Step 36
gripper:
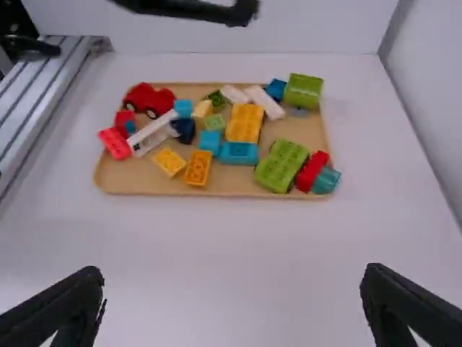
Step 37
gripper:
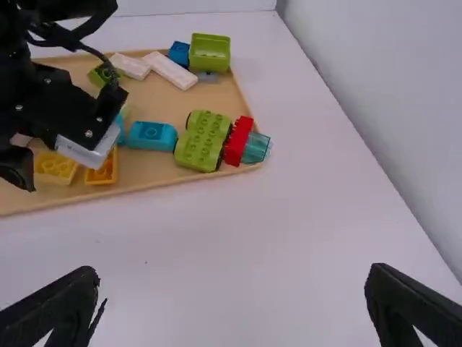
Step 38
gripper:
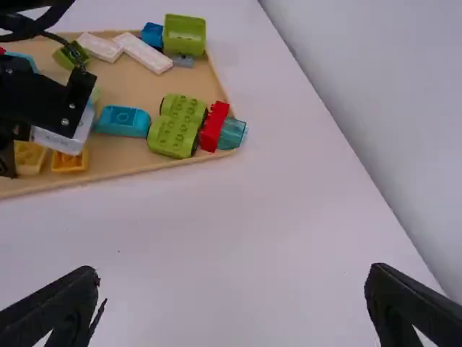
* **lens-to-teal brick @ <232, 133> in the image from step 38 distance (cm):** 36
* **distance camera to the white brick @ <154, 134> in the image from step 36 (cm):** 47
